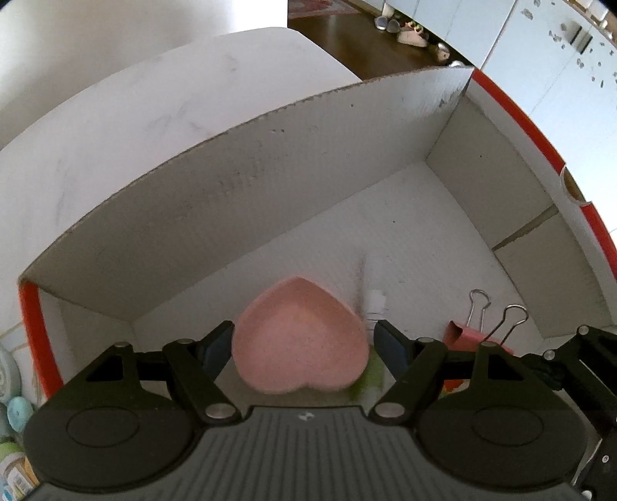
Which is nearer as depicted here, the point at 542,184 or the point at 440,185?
the point at 542,184

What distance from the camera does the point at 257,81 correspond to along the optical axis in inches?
10.34

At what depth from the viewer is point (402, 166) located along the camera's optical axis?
0.210 metres

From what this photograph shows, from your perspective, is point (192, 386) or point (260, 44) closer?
point (192, 386)

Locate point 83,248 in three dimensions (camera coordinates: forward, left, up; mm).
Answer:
(103, 97, 7)

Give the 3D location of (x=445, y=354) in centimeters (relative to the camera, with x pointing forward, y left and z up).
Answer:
(8.5, -4.5, -2.9)

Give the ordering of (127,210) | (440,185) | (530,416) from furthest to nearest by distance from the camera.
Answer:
1. (440,185)
2. (127,210)
3. (530,416)

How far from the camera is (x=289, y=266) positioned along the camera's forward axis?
0.185 meters

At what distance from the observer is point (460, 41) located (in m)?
1.215

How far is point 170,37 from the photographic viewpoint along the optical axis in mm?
703

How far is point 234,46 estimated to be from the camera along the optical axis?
284 millimetres

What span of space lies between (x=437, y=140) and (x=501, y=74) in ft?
5.494

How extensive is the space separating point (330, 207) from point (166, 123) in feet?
0.600

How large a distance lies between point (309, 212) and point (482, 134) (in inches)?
5.50

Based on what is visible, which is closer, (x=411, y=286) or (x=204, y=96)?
(x=411, y=286)

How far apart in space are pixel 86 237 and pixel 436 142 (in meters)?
0.244

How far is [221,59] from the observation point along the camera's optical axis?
273mm

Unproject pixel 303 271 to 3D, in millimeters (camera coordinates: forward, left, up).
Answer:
(184, 1, -4)

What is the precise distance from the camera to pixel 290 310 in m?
0.147

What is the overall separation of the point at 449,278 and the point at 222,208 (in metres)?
0.148

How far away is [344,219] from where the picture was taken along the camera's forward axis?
19.6 cm

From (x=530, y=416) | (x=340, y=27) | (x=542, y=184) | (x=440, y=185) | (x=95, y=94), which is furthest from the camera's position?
(x=340, y=27)

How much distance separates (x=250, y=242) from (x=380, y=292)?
0.086m
